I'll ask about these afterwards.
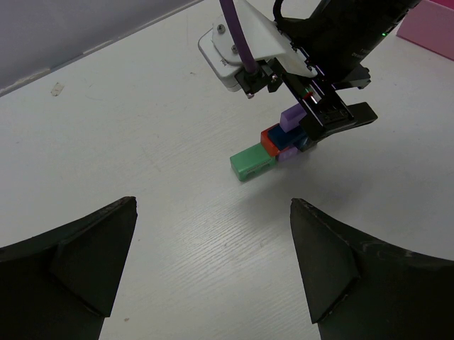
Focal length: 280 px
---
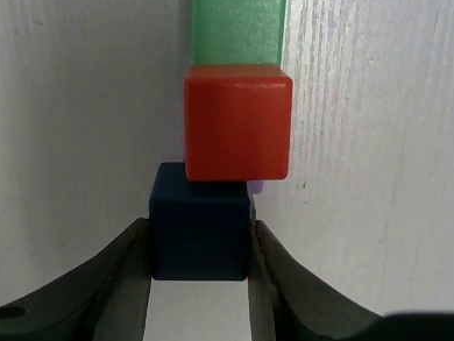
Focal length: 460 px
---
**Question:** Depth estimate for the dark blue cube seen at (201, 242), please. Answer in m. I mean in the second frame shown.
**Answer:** 0.137 m

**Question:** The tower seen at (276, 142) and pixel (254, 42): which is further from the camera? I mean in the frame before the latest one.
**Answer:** the tower seen at (276, 142)

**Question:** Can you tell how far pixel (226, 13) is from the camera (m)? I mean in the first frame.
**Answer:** 0.161 m

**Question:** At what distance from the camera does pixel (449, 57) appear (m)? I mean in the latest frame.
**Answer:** 0.181 m

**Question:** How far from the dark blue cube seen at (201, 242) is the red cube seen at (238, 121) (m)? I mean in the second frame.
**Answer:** 0.038 m

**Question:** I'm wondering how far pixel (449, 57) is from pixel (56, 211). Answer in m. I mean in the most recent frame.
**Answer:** 0.175 m

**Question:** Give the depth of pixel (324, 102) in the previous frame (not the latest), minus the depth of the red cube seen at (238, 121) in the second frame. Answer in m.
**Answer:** 0.098 m

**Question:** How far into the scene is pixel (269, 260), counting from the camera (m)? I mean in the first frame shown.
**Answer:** 0.367 m

